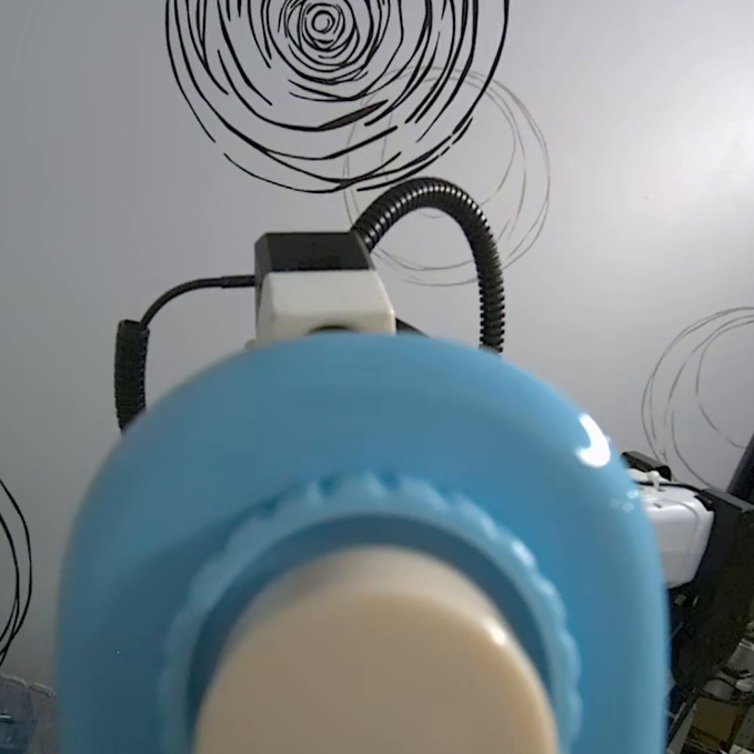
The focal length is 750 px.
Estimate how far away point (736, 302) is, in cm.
74.6
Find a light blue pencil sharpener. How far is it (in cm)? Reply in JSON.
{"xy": [365, 595], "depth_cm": 5.9}
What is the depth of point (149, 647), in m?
0.07
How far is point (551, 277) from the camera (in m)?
0.74
